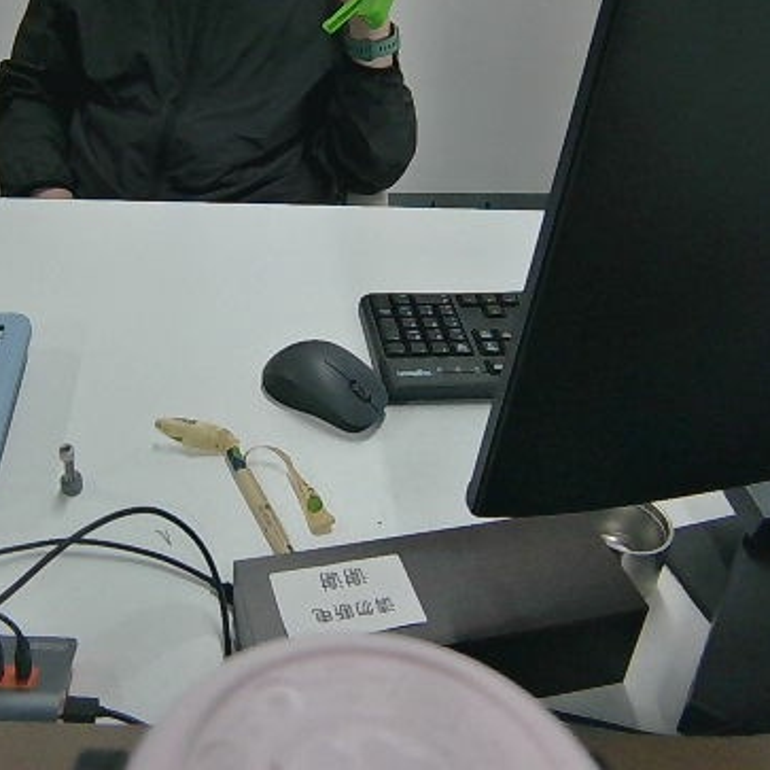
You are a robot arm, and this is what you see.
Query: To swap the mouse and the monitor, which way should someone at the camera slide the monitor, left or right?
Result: left
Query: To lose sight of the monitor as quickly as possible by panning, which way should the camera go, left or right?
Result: left
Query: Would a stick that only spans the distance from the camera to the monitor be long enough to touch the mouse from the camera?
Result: no
